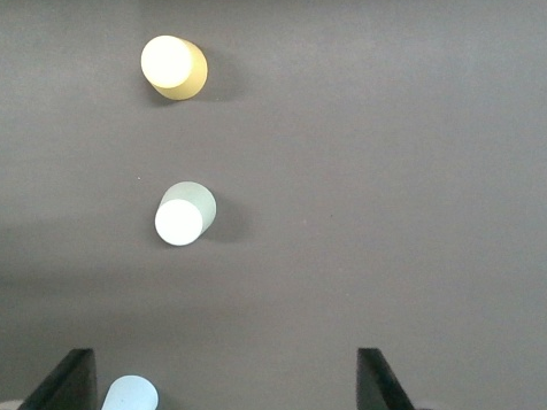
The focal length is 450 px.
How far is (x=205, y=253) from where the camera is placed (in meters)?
0.614

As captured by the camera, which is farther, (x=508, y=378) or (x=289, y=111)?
(x=508, y=378)

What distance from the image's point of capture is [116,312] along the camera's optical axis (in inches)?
24.57

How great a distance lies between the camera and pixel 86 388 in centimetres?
14.1

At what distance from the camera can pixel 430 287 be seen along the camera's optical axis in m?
0.637

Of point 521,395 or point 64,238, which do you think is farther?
point 521,395

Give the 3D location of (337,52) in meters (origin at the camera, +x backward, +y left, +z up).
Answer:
(-0.572, -0.080, 0.195)

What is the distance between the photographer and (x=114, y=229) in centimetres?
60.1

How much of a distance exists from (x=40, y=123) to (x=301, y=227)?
376 millimetres

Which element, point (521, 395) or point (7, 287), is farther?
point (521, 395)

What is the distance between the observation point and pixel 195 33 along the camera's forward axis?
1.836ft

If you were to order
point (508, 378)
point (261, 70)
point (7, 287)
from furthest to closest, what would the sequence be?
point (508, 378)
point (7, 287)
point (261, 70)

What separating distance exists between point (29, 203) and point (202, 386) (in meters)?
0.361

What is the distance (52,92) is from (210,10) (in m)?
0.232

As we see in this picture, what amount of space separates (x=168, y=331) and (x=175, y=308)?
1.48 inches

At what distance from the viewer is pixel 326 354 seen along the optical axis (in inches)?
25.59

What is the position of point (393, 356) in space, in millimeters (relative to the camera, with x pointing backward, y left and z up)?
(-655, -174, -221)

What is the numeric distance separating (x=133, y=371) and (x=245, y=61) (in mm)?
469

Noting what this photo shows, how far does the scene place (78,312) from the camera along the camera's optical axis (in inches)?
24.46

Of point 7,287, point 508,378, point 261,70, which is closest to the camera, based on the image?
point 261,70

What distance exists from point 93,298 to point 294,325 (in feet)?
0.952

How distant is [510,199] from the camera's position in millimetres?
619

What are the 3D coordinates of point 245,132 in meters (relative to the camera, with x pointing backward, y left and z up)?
(-0.586, 0.038, 0.095)
